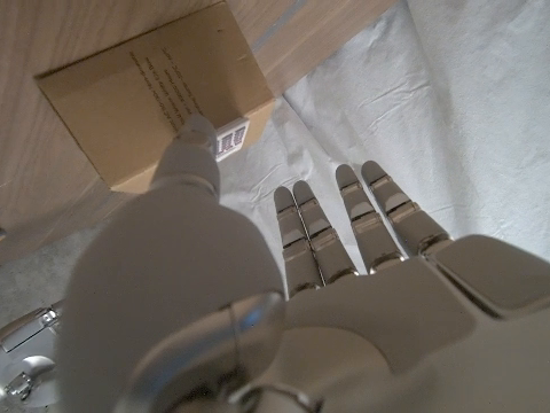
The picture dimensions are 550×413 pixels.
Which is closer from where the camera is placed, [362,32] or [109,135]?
[109,135]

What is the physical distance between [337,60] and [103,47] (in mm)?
480

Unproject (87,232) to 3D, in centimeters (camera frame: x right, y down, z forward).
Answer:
(-58.4, 7.7, 88.4)

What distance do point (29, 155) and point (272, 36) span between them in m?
0.300

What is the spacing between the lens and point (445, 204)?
0.552 meters

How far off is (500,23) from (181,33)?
51.5cm

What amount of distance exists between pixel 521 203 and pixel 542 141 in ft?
0.378

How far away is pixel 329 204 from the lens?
706mm

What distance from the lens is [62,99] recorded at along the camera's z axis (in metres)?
0.209

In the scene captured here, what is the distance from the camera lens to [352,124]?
591 mm

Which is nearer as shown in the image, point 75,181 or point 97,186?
point 75,181

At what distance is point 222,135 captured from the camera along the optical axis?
22.7 cm

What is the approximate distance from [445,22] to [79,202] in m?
0.781

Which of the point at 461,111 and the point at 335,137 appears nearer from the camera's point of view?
the point at 461,111

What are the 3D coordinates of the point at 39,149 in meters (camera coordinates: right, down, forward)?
(-0.251, -0.056, 0.311)

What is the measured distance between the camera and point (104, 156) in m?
0.217

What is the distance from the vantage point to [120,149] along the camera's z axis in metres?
0.218

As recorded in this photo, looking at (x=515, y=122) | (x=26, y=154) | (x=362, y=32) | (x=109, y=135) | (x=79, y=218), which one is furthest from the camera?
(x=79, y=218)

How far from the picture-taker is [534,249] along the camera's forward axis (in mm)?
481

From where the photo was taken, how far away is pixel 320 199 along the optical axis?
712mm

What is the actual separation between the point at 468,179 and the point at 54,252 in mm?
1097

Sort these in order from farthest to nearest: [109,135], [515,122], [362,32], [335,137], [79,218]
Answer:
[79,218]
[335,137]
[362,32]
[515,122]
[109,135]

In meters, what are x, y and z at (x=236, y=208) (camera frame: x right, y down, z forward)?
(-0.119, 0.006, 0.852)
